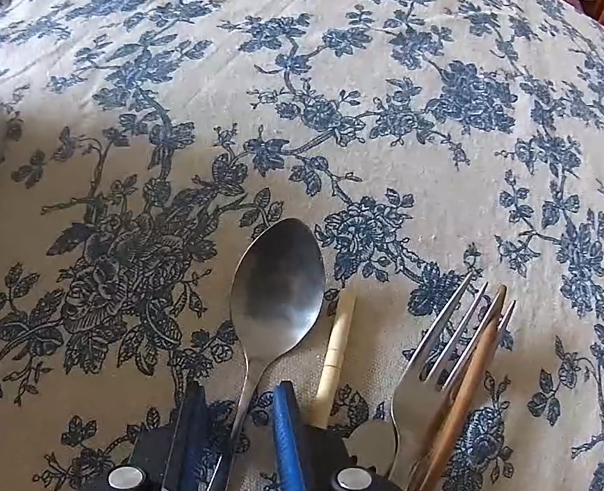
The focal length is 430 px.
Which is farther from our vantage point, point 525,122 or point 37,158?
point 525,122

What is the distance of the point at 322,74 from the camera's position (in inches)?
8.02

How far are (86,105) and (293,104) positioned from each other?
0.320 ft

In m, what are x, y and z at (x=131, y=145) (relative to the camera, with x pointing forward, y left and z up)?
(0.168, 0.071, 0.044)

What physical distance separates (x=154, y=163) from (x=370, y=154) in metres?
0.090

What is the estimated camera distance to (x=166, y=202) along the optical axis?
0.511 feet

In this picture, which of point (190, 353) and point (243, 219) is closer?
point (190, 353)

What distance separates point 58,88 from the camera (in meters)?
0.184

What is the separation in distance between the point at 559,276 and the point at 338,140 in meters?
0.114

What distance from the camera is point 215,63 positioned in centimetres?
20.0

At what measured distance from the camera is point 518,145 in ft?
0.656

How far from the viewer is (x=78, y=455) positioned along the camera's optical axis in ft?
0.351

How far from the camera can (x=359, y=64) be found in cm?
21.2

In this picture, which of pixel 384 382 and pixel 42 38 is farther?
pixel 42 38

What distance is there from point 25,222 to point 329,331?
124 millimetres

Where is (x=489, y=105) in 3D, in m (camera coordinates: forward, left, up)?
(0.213, -0.105, 0.078)

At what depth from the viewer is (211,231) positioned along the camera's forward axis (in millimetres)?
152

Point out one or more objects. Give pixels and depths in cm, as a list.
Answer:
- fork (442, 358): 13.8 cm
- table (310, 31): 22.4 cm
- steel spoon (275, 288): 13.8 cm
